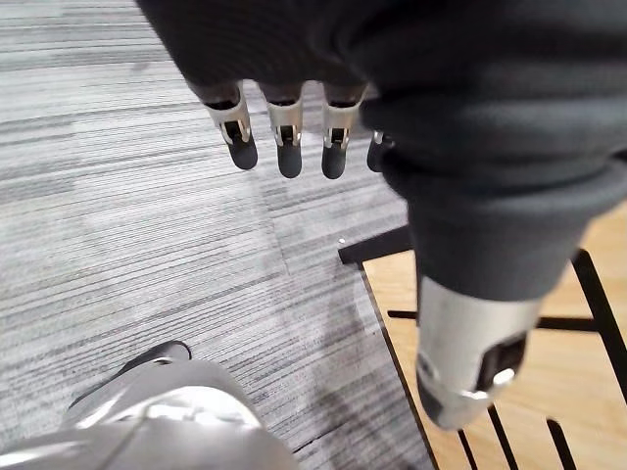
Of the grey striped floor @ x=127, y=214 and the spot at pixel x=512, y=292, which is a longer way from the camera?
a. the grey striped floor @ x=127, y=214
b. the spot at pixel x=512, y=292

a

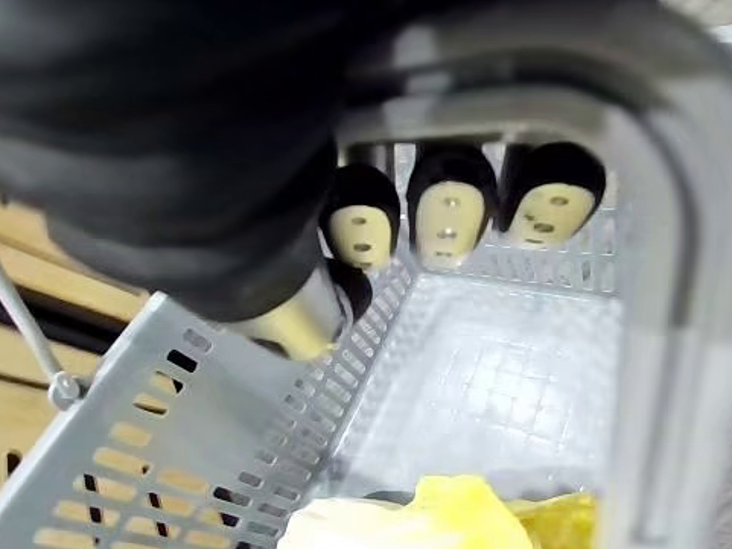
Of the grey plastic basket @ x=165, y=402 and the spot at pixel x=372, y=98, which is a longer way from the camera?
a. the grey plastic basket @ x=165, y=402
b. the spot at pixel x=372, y=98

a

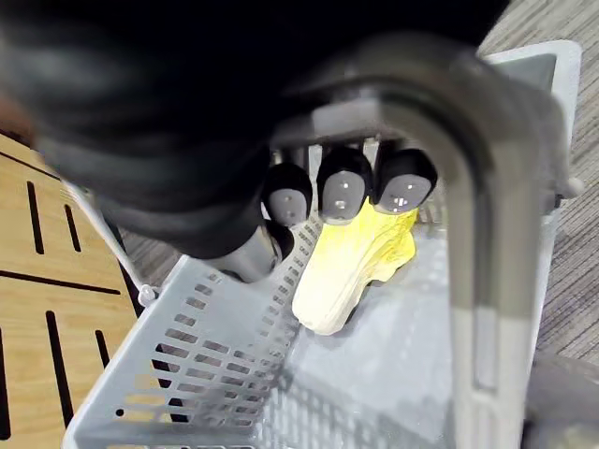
Of the basket handle @ x=473, y=243 and the spot at pixel x=366, y=321, which is a longer way from the camera?
a. the spot at pixel x=366, y=321
b. the basket handle @ x=473, y=243

a

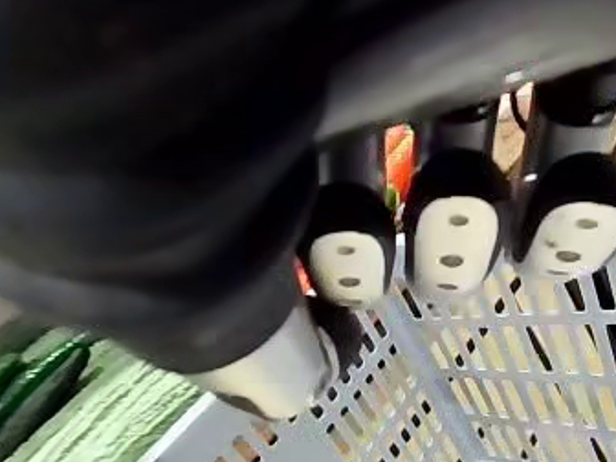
Of the spot at pixel x=189, y=376 and the spot at pixel x=481, y=272, which is a longer way from the camera?
a. the spot at pixel x=481, y=272
b. the spot at pixel x=189, y=376

a

